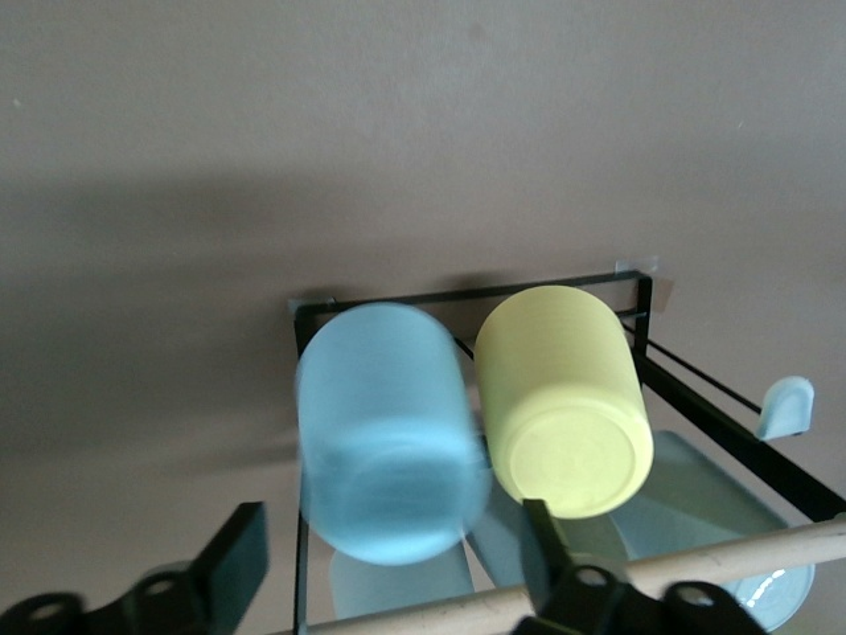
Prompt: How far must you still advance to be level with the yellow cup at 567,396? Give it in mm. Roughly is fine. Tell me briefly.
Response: Close to 18mm.

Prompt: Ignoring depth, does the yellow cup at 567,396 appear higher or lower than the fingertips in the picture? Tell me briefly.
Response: In the picture, the yellow cup at 567,396 appears higher than the fingertips.

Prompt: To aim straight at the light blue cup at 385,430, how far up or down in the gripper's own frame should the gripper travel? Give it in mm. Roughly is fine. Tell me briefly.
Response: Should be 30mm up.

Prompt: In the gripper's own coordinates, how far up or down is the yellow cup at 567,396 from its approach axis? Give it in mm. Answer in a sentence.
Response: It's 35mm up.

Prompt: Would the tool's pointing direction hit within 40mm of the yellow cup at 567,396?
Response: No

